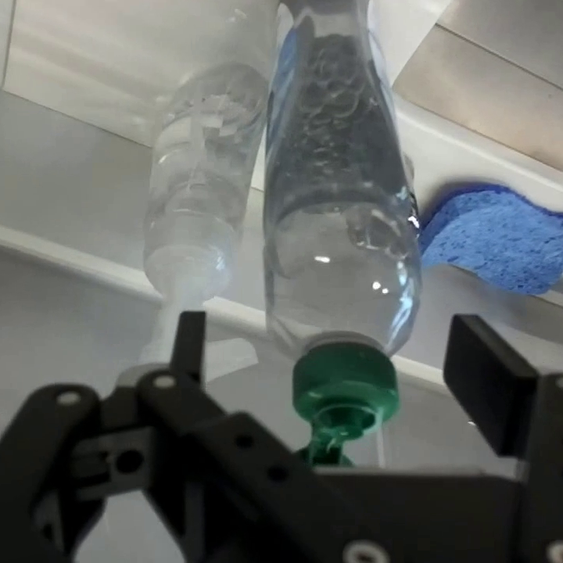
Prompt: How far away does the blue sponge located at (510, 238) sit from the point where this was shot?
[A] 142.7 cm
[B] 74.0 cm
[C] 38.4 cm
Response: C

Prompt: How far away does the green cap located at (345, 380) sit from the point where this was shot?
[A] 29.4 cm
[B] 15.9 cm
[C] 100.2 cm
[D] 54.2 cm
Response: B

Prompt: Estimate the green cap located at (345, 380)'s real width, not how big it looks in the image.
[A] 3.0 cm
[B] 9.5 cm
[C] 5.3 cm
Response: A

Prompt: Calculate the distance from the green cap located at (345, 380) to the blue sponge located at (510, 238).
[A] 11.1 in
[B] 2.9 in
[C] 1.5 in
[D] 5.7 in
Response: A

